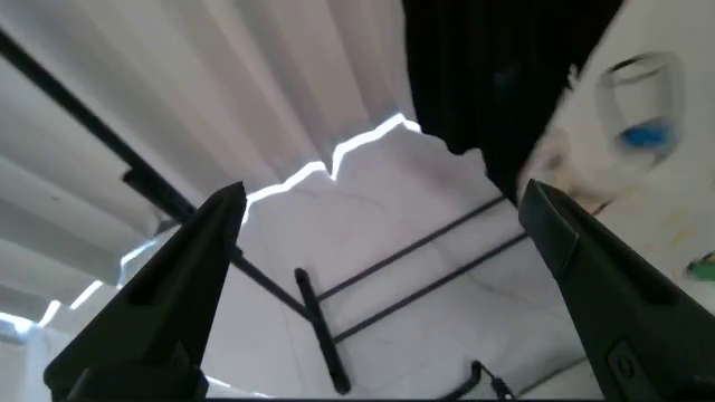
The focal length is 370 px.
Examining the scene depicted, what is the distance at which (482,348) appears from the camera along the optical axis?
0.956 metres

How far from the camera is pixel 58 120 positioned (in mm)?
1002

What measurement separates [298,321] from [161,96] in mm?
793

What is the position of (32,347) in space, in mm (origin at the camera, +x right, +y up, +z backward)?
(-1187, -538, -1330)

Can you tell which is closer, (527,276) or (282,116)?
(527,276)

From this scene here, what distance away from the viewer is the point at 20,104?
0.938 meters

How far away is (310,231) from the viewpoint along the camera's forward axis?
1312 millimetres

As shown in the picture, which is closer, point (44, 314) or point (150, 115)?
point (150, 115)

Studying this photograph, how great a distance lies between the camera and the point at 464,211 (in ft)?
3.900

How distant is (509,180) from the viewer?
80.7cm

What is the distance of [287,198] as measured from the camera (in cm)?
142.2

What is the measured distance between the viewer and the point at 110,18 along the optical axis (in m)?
0.879

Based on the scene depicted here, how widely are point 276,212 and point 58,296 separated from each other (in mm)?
855

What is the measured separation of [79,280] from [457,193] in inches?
55.18

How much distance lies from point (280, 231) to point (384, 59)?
738 millimetres

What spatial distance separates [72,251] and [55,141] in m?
0.426

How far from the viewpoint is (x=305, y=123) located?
4.394 ft

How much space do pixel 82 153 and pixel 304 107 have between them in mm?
716

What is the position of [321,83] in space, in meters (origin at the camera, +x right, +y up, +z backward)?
(-0.118, 0.426, -1.295)

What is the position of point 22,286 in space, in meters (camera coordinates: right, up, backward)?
(-1.133, -0.287, -1.229)

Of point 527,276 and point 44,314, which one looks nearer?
point 527,276
